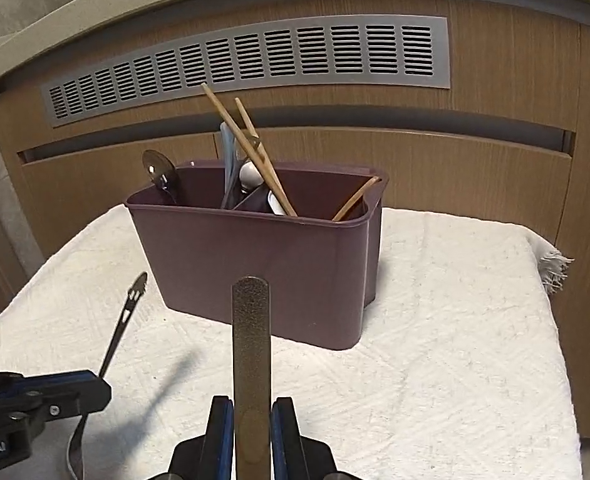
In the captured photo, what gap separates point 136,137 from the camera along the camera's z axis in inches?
20.61

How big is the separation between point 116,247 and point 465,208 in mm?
418

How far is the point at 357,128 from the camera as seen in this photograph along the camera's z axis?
1.411 feet

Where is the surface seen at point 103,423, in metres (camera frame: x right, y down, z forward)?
(-0.131, 0.123, 0.219)

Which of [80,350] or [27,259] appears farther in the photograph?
[27,259]

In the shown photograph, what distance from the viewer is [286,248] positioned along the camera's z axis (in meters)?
0.237

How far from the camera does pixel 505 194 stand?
402 millimetres

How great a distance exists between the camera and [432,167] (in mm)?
419

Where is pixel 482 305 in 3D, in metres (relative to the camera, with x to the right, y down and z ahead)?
(0.158, 0.048, 0.293)

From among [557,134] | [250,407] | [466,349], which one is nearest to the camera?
[250,407]

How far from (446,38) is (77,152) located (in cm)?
56.3

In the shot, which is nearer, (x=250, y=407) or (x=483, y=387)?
(x=250, y=407)

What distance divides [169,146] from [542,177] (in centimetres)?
47.6

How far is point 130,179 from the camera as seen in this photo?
21.84 inches

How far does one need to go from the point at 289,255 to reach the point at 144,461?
158mm

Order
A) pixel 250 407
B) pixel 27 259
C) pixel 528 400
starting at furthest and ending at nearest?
pixel 27 259, pixel 528 400, pixel 250 407

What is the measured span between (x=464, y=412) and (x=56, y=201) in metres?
0.723

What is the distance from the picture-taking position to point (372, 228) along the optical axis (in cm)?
25.5

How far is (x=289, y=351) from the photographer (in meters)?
0.270

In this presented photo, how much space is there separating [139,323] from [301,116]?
29.5cm

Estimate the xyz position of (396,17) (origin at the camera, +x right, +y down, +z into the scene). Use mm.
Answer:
(110, -235, 346)

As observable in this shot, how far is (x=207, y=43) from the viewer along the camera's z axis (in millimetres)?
416

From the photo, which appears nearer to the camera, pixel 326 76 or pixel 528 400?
pixel 528 400
